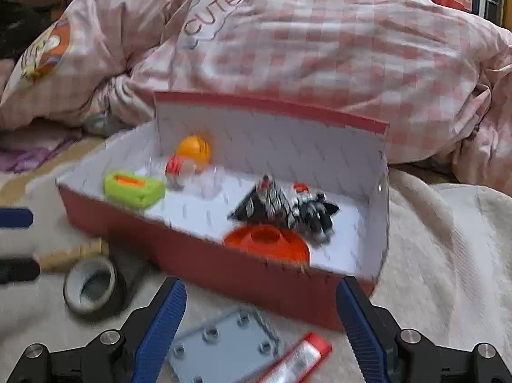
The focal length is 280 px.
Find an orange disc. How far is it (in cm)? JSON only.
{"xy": [266, 242], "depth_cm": 21.1}
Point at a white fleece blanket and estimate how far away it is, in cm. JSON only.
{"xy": [467, 267], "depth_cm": 19.4}
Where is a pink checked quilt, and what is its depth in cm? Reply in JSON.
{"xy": [330, 39], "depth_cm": 26.4}
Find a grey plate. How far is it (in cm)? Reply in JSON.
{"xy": [223, 351], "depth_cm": 15.1}
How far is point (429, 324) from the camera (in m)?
0.166
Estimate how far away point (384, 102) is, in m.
0.269
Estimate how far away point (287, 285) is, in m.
0.160
